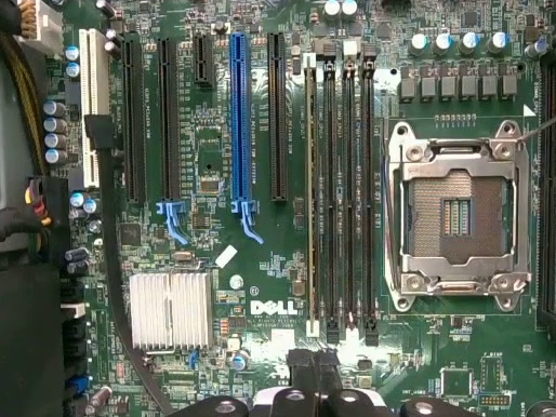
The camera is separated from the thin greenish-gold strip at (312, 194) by 23.4 centimeters.
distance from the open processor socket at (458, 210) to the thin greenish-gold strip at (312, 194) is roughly 7.9 centimeters
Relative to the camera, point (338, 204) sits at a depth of 23.3 centimeters.
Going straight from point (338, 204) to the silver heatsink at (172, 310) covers 10.8 centimeters.
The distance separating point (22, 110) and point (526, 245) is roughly 28.5 centimeters.
